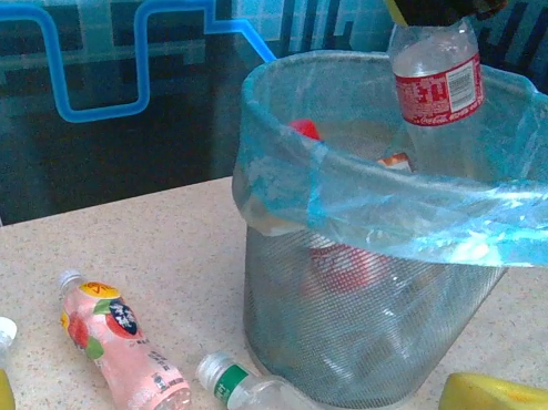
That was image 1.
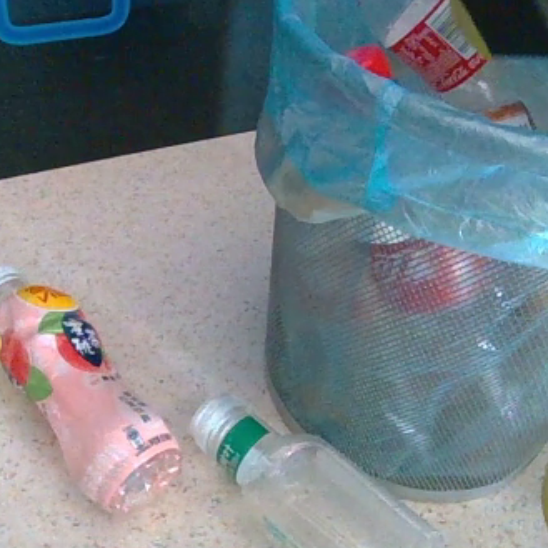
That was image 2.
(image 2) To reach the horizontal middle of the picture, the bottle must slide right.
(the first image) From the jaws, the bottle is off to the left as seen in the photo.
